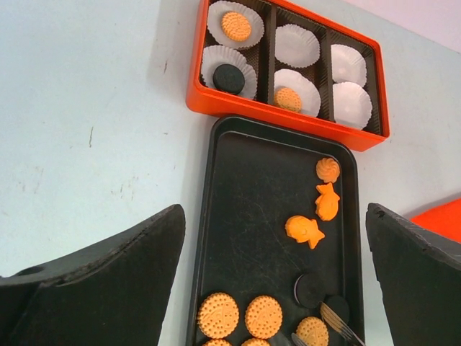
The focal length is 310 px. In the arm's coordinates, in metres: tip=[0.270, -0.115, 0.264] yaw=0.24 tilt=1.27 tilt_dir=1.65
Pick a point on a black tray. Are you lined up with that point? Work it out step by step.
Black tray: pixel (262, 180)
Where the gripper would land if it went straight down: (178, 256)
Offset right in the image ~ 0.106 m
Offset up in the image ~ 0.109 m
Image right, in the arm's axes = (cos(yaw), sin(yaw)) = (cos(0.24), sin(0.24)) = (0.971, 0.238)
Image up, in the arm's axes = (-sin(yaw), cos(yaw)) = (-0.238, 0.971)
Move = offset right * image right + offset up * image up = 0.106 * (0.971, 0.238) + 0.109 * (-0.238, 0.971) = (0.077, 0.131) m
New position = tip + move = (0.270, -0.115) + (0.077, 0.131) = (0.347, 0.016) m
Length of the move = sqrt(0.077**2 + 0.131**2) = 0.152 m
Lined up (within 0.02 m)? 0.152 >= 0.02, so no
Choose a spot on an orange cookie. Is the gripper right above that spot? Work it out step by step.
Orange cookie: pixel (264, 313)
Where the gripper would land if it went straight down: (178, 256)
Offset right in the image ~ 0.108 m
Offset up in the image ~ -0.064 m
Image right, in the arm's axes = (cos(yaw), sin(yaw)) = (cos(0.24), sin(0.24)) = (0.971, 0.238)
Image up, in the arm's axes = (-sin(yaw), cos(yaw)) = (-0.238, 0.971)
Move = offset right * image right + offset up * image up = 0.108 * (0.971, 0.238) + (-0.064) * (-0.238, 0.971) = (0.120, -0.036) m
New position = tip + move = (0.270, -0.115) + (0.120, -0.036) = (0.390, -0.151) m
Length of the move = sqrt(0.120**2 + (-0.036)**2) = 0.125 m
Lined up (within 0.02 m)? 0.125 >= 0.02, so no
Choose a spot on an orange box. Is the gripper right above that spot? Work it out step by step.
Orange box: pixel (207, 101)
Where the gripper would land if it went straight down: (178, 256)
Offset right in the image ~ 0.010 m
Offset up in the image ~ 0.190 m
Image right, in the arm's axes = (cos(yaw), sin(yaw)) = (cos(0.24), sin(0.24)) = (0.971, 0.238)
Image up, in the arm's axes = (-sin(yaw), cos(yaw)) = (-0.238, 0.971)
Move = offset right * image right + offset up * image up = 0.010 * (0.971, 0.238) + 0.190 * (-0.238, 0.971) = (-0.036, 0.187) m
New position = tip + move = (0.270, -0.115) + (-0.036, 0.187) = (0.234, 0.072) m
Length of the move = sqrt((-0.036)**2 + 0.187**2) = 0.190 m
Lined up (within 0.02 m)? 0.190 >= 0.02, so no
